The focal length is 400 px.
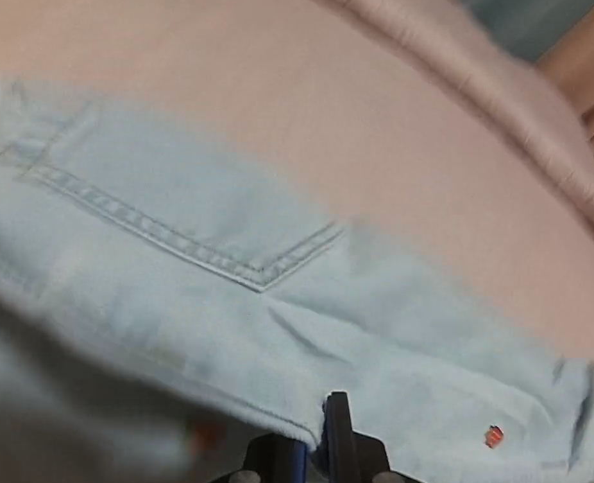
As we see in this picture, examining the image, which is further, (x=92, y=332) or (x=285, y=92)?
(x=285, y=92)

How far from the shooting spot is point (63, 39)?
0.231 metres

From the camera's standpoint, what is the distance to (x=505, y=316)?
296 millimetres

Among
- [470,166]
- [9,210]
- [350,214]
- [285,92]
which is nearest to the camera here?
[9,210]

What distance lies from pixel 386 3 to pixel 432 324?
0.557m

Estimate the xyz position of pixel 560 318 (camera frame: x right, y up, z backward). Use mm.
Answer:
(292, -74, -364)

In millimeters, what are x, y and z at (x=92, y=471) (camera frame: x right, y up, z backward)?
(-76, -78, -111)

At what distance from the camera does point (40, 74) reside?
203 millimetres

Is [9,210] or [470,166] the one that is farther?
[470,166]

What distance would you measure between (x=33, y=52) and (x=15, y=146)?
0.107m

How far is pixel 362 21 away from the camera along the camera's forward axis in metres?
0.575

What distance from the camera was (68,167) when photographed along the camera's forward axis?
172 millimetres

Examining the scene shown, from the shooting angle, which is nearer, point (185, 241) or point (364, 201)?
point (185, 241)

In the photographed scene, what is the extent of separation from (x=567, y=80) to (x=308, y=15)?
123.7 centimetres

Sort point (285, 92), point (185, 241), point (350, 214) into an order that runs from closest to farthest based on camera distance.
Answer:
point (185, 241) < point (350, 214) < point (285, 92)

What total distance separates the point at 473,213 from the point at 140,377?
342mm

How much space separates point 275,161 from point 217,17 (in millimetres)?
212

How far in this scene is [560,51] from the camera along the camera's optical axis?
109.6 centimetres

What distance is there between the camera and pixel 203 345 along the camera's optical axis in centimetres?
14.9

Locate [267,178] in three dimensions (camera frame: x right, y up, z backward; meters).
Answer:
(-0.017, 0.037, -0.229)

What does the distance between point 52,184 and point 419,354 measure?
21.8 cm

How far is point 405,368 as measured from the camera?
206mm

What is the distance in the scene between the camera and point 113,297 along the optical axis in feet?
0.460
